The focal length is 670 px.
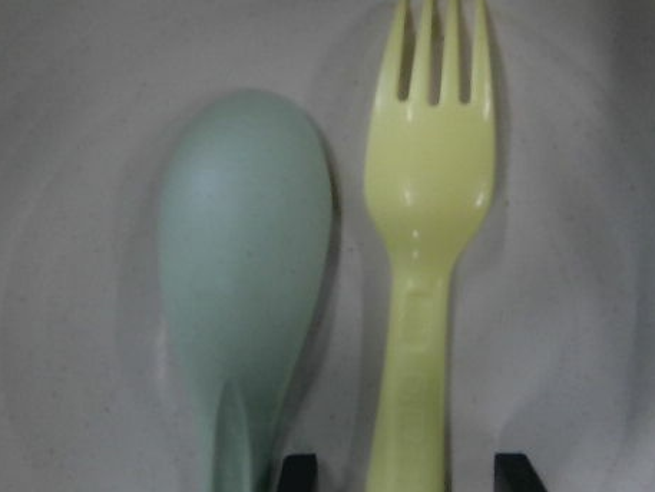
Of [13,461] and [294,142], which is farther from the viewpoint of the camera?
[13,461]

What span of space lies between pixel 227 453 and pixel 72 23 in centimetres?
9.5

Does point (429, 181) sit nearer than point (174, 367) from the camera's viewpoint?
Yes

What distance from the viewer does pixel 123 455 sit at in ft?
0.52

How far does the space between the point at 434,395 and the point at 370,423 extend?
0.80 inches

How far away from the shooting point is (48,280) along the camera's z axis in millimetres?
152

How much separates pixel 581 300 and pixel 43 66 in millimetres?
126

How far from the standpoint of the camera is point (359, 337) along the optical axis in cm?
15.3

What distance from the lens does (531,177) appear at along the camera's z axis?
0.481ft

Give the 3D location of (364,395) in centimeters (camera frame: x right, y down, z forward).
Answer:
(0.9, 3.5, 15.5)

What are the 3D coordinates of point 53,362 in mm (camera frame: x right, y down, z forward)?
(-63, 27, 155)

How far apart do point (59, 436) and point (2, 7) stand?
0.09m

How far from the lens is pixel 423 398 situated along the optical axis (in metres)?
0.14

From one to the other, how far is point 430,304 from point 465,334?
0.02 metres

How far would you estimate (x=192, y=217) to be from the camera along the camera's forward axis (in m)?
0.14

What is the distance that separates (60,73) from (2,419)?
8.1 cm

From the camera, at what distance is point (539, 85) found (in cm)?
14.0

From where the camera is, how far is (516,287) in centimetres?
15.1

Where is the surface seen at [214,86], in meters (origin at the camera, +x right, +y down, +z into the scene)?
(-0.024, -0.034, 0.143)

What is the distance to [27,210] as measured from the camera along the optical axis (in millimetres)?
148
